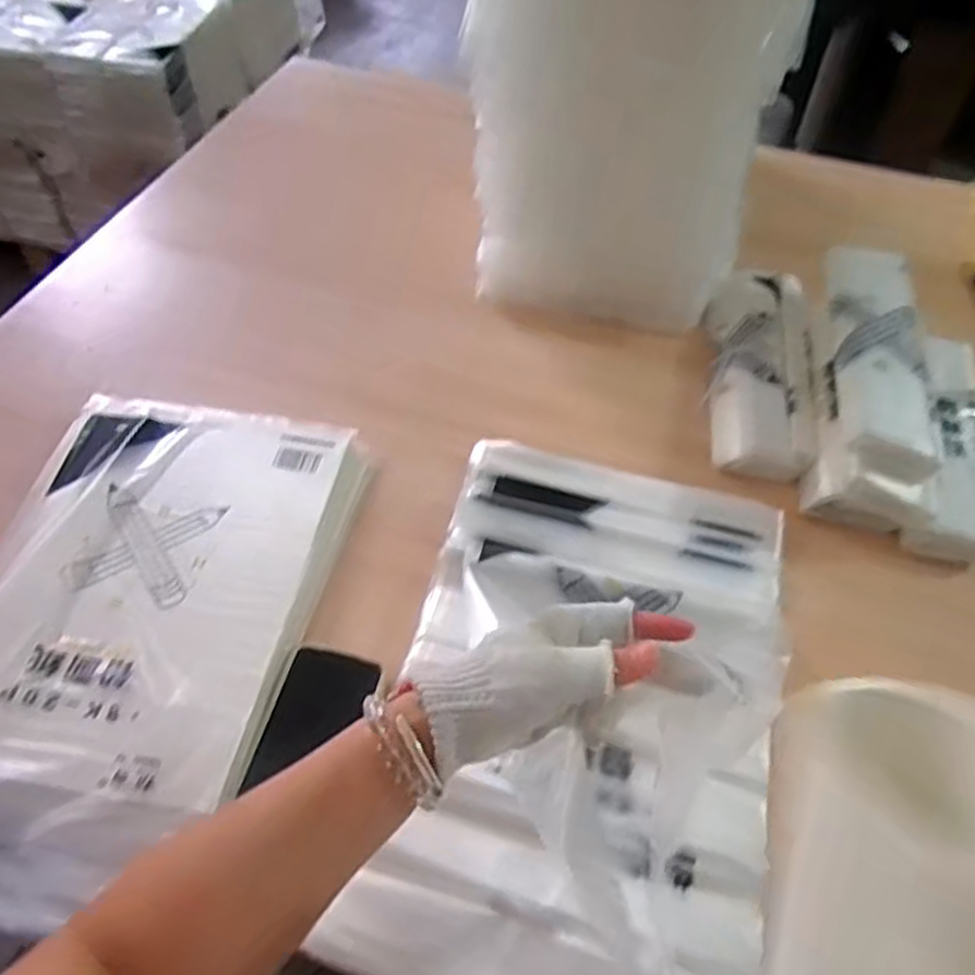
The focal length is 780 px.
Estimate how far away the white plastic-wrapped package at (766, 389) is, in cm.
86.8
